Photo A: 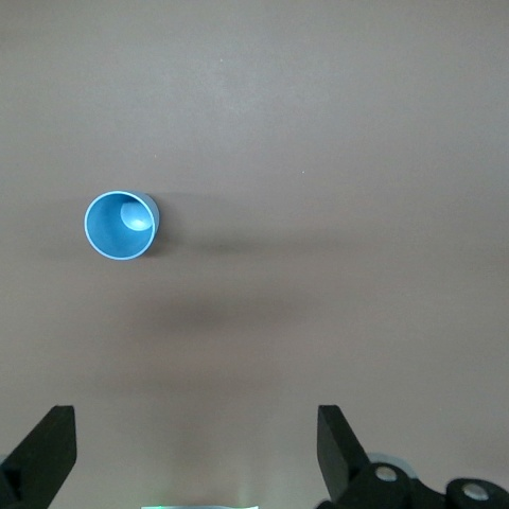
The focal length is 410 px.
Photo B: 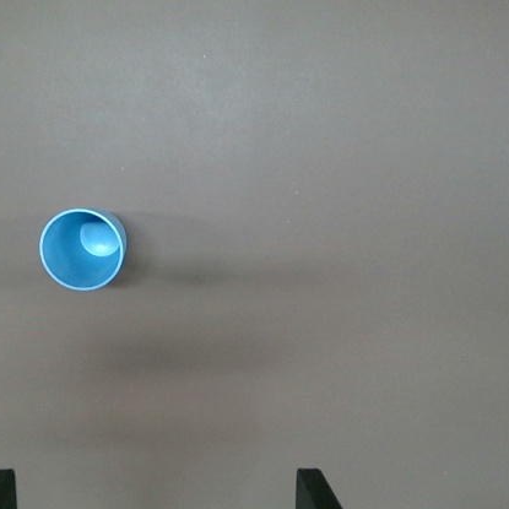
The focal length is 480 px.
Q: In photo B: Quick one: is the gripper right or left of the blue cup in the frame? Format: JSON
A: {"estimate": "right"}
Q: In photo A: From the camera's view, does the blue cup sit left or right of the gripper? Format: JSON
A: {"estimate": "left"}
